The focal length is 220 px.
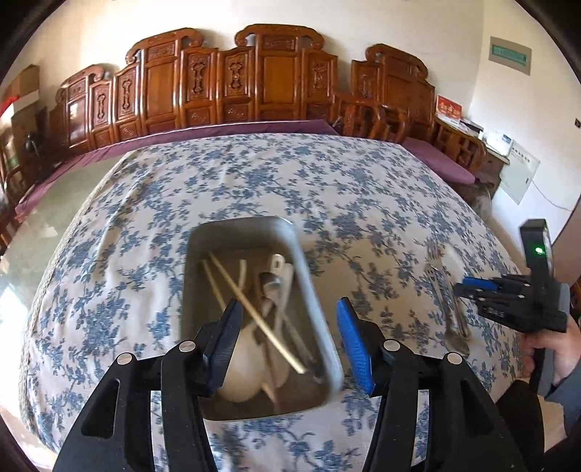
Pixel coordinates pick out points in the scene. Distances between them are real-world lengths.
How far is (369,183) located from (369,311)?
31.8 cm

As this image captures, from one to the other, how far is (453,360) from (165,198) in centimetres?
45.1

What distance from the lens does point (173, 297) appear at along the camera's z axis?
0.238m

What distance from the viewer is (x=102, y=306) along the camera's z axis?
0.208 metres

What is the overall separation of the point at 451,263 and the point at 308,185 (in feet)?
1.009

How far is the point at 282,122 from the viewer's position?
3.696 feet

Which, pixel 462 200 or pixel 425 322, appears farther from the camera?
pixel 462 200

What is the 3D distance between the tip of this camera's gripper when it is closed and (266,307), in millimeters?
113

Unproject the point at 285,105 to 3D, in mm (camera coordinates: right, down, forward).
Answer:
(-27, -831, 1124)

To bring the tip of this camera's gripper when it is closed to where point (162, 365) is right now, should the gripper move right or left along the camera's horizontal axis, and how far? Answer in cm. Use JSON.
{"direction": "left", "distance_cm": 4.5}

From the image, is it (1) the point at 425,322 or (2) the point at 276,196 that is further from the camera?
(2) the point at 276,196

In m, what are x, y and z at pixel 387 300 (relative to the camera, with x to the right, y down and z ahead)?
(0.124, 0.068, 0.259)

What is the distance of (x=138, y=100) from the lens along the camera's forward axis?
90.2 centimetres

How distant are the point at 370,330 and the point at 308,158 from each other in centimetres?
50.6

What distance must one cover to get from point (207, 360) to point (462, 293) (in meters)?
0.310

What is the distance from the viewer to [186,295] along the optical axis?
19.1cm

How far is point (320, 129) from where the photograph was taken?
3.498ft

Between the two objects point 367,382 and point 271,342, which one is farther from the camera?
point 271,342

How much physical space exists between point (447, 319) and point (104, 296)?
0.466 meters

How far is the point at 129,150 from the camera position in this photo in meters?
0.858

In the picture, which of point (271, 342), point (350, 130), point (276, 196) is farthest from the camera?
point (350, 130)

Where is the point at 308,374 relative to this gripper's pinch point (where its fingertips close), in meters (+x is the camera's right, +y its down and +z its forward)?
(0.018, 0.090, 0.063)

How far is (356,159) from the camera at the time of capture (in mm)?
556

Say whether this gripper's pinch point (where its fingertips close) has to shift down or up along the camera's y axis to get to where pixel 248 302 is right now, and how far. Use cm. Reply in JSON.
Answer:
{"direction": "down", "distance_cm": 2.1}

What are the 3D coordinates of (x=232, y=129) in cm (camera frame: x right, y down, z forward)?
(-29.9, -61.2, 101.8)

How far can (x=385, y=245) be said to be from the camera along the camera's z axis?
32.8 centimetres

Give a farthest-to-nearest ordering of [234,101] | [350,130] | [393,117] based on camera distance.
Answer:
[234,101] → [350,130] → [393,117]
